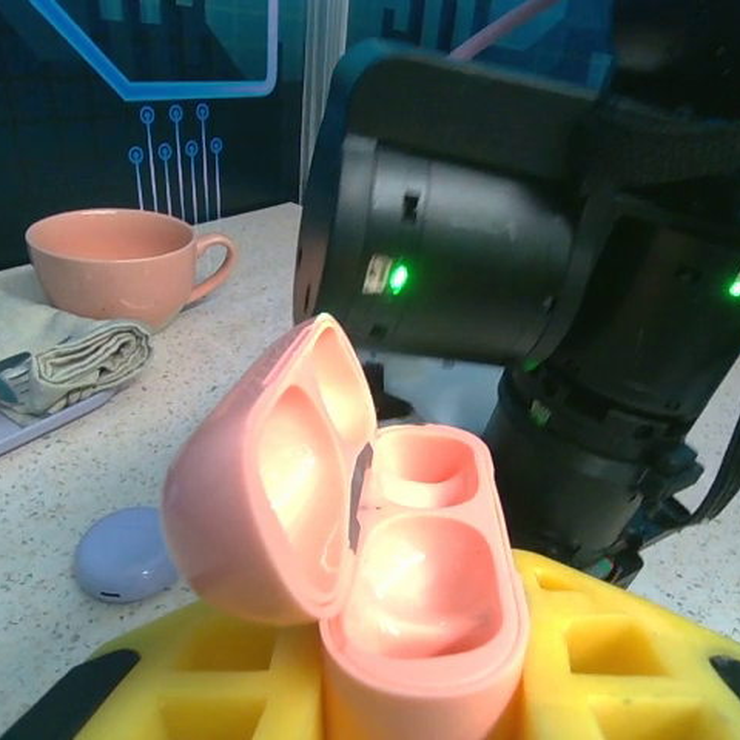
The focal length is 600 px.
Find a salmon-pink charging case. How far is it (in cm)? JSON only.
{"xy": [401, 566], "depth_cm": 7.1}
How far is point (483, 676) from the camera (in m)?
0.054
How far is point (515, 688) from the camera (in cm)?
5.8
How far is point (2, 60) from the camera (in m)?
0.499
